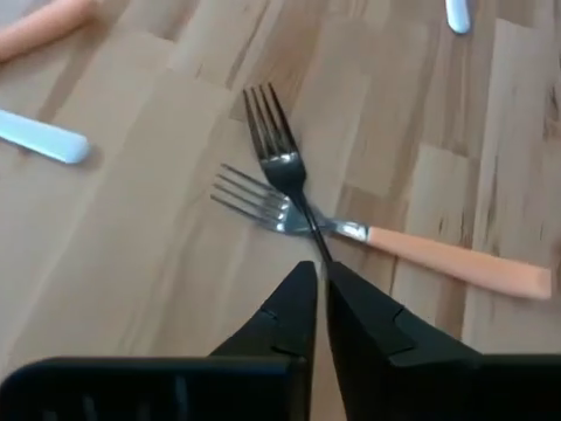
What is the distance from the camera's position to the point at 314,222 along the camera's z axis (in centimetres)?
22.5

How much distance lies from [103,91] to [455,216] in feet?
0.781

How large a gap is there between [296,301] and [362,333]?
0.015 metres

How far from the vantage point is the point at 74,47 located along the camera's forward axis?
0.252 m

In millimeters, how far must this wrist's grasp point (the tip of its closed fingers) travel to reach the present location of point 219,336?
110

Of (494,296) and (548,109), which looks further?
(548,109)

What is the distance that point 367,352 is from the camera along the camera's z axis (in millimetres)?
67

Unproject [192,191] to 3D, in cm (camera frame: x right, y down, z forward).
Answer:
(-5.2, -1.1, 22.6)

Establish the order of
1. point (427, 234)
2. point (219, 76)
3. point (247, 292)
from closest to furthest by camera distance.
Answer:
point (247, 292), point (427, 234), point (219, 76)

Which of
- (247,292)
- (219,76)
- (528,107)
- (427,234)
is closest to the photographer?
(247,292)

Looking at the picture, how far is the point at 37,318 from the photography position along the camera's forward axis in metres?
0.192

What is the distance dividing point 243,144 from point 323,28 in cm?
11.7

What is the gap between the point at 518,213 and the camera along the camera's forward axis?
245mm

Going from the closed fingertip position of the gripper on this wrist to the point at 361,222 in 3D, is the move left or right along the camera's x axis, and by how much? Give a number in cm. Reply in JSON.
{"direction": "right", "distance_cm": 3.7}

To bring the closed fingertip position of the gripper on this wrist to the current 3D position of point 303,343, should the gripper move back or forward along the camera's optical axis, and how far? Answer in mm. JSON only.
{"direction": "back", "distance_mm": 48}

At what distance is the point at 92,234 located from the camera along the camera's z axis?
0.689 feet

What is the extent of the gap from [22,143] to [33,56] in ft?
0.215

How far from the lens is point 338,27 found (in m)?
0.285

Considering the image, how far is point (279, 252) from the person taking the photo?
0.717 ft

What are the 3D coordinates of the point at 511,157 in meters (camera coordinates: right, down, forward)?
(0.162, -0.037, 0.261)

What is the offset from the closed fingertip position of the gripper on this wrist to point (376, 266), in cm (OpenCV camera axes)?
(4.5, 1.3, 11.3)

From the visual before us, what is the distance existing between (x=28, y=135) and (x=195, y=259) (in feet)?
0.400

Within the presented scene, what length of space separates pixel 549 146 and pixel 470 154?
6.5 centimetres

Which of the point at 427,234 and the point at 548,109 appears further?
the point at 548,109

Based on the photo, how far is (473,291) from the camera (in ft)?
0.731

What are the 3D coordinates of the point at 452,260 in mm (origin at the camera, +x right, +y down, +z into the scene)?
(101, 29, 219)

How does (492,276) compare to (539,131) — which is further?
(539,131)
